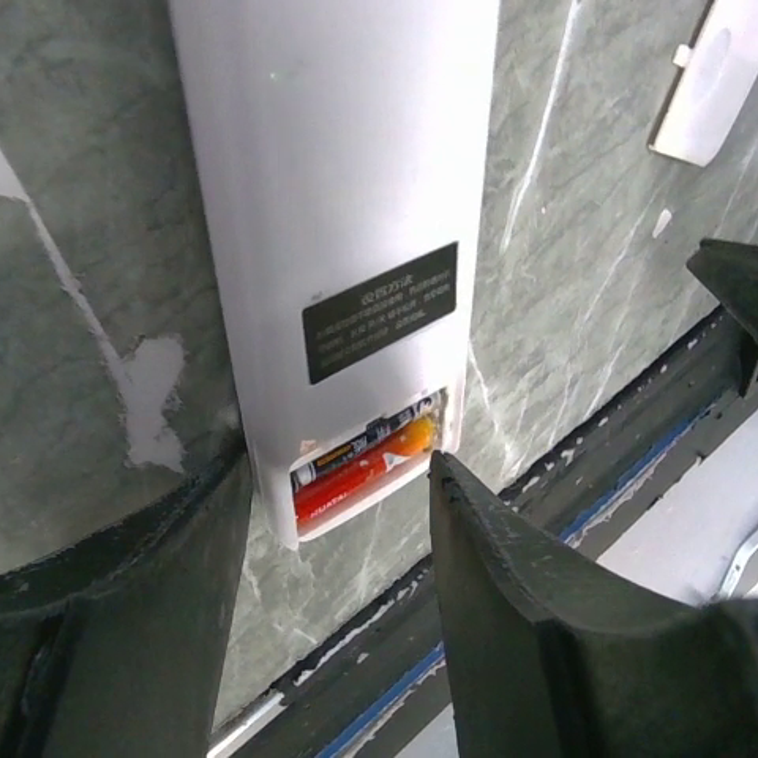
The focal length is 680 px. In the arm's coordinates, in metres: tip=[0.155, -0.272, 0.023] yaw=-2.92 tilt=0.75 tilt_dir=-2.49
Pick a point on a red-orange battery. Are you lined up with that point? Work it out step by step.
Red-orange battery: at (406, 442)
Spot straight below the gripper: (336, 463)
Error right in the picture ≈ 0.020 m
Error up in the picture ≈ -0.003 m
Picture right, in the arm's axes = (cos(yaw), sin(yaw)) = (cos(-2.92), sin(-2.92)) = (-0.976, -0.220)
Picture up, in the arm's axes = (-sin(yaw), cos(yaw)) = (0.220, -0.976)
Move = error right × picture right + error up × picture up = 0.020 × (-0.976, -0.220) + (-0.003) × (0.220, -0.976) = (-0.020, -0.001) m
Goal = tip + move = (0.155, -0.272) + (-0.020, -0.001) = (0.135, -0.273) m
Distance to move = √((-0.020)² + (-0.001)²) = 0.02002 m
Lined up (within 0.02 m)? 0.02002 ≥ 0.02, so no
